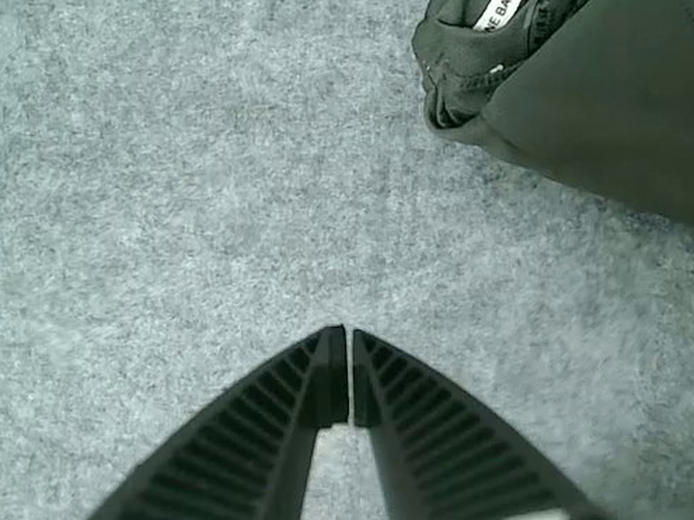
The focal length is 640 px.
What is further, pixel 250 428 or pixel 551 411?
pixel 551 411

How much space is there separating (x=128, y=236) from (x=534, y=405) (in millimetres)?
169

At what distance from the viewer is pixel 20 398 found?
0.885 feet

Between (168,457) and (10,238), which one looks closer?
(168,457)

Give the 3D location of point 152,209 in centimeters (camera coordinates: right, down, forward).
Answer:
(-7.3, -1.9, 24.1)

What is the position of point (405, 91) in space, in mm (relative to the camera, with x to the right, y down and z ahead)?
(21, -60, 222)

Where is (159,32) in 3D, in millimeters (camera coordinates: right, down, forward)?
(-66, -81, 226)

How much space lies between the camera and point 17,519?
0.284 metres

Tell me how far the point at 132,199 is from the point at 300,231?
0.064 metres

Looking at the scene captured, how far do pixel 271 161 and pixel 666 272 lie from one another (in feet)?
0.499

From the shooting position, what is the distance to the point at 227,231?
239 millimetres

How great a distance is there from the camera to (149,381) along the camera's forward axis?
25.9cm

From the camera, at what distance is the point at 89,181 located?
0.242 meters

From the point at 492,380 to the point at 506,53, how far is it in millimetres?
122

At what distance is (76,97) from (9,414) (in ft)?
0.439

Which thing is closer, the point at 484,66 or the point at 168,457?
the point at 168,457

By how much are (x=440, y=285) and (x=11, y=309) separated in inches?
6.65

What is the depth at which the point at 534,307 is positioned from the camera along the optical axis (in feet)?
0.781

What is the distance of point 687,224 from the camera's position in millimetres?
224

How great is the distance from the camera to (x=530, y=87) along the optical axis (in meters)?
0.197

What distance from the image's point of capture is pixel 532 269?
9.25 inches
